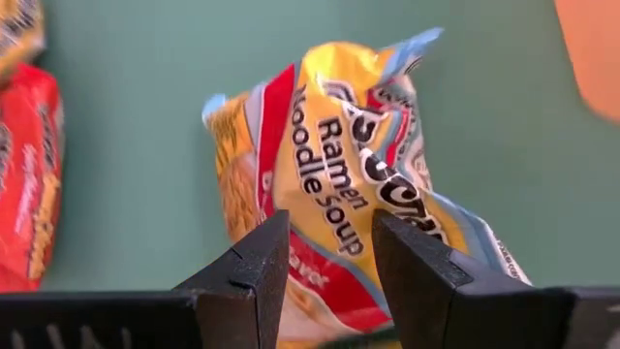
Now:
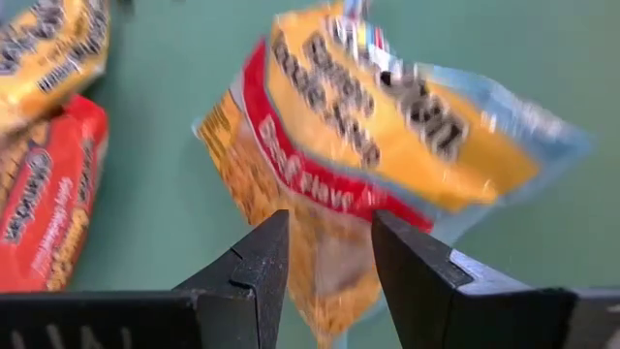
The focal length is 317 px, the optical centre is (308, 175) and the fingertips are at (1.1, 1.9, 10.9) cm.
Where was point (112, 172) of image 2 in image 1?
[75, 135]
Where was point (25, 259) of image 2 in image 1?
[7, 226]
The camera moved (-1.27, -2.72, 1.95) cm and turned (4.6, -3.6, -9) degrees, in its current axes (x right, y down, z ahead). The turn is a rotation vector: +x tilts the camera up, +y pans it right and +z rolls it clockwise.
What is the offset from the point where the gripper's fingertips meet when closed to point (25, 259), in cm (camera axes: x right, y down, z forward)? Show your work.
Same point in image 1: (7, 226)
Lens distortion: small
With the camera's turn undone = (7, 226) rotated by (-4.6, 3.6, 9) degrees = (34, 204)
Parallax in y = 204 - 259 = -55 px
Pixels from centre = 204 - 175 = 29 px
Depth = (focal length × move down - pixels from centre × move ahead) / parallax = (317 × (-2.72) - 29 × 1.95) / (-55) = (-862.24 - 56.55) / (-55) = -918.79 / (-55) = 16.7 cm
Right of the camera ≈ -15.1 cm
Down from the camera ≈ 4.5 cm
From the fingertips = (right, down, depth) - fingertips = (-15.1, 4.5, 16.7) - (1.1, 1.9, 10.9) = (-16.2, 2.6, 5.8) cm
Between the fingers? no
